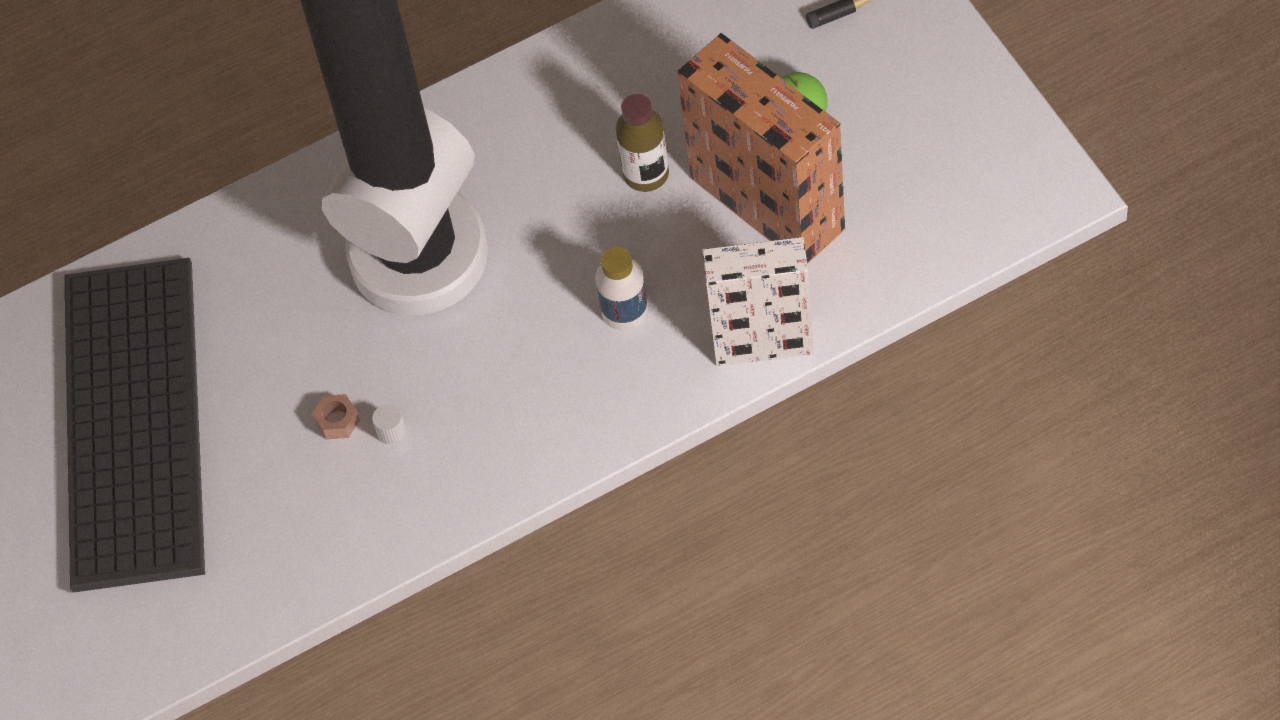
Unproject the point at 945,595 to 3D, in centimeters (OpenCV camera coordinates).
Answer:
(36.3, 28.0, 365.3)

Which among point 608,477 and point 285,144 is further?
point 285,144

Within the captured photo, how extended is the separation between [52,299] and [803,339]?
77.4cm

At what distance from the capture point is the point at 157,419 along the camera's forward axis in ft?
9.986

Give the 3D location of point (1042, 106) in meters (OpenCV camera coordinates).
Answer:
(0.414, -0.261, 3.160)

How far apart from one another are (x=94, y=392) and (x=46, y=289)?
150 mm

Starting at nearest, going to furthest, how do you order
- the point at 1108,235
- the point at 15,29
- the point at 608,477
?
the point at 608,477
the point at 1108,235
the point at 15,29

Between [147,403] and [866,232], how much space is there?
740 millimetres

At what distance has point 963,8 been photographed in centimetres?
323.0

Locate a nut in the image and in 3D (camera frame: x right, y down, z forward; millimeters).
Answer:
(333, 406), at (-303, 46, 3042)

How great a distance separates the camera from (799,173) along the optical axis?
115.84 inches

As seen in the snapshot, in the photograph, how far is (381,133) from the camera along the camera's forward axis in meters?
2.864

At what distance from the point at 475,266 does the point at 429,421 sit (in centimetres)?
16.7

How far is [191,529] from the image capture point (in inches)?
117.43

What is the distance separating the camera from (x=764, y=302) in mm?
2942

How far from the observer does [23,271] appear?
3990mm

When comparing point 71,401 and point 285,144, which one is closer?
point 71,401

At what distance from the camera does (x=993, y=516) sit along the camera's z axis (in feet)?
12.138
